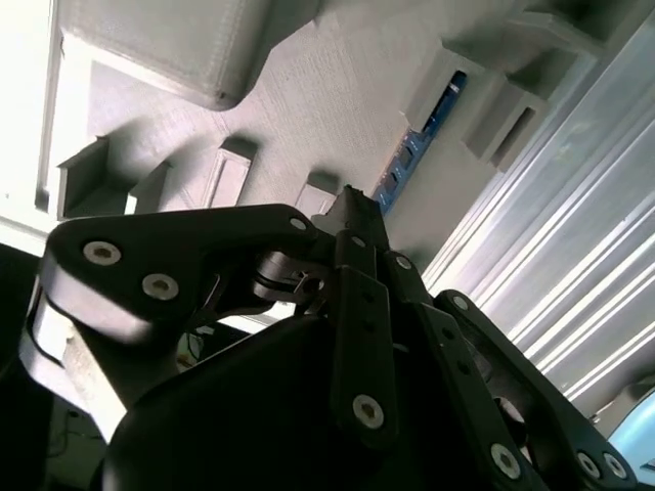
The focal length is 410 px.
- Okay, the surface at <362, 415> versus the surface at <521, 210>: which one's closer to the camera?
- the surface at <362, 415>
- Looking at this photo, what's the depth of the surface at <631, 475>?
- 0.085 m
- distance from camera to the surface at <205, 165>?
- 0.218 m
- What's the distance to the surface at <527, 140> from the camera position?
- 0.181 m
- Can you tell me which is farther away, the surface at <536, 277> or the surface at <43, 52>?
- the surface at <536, 277>
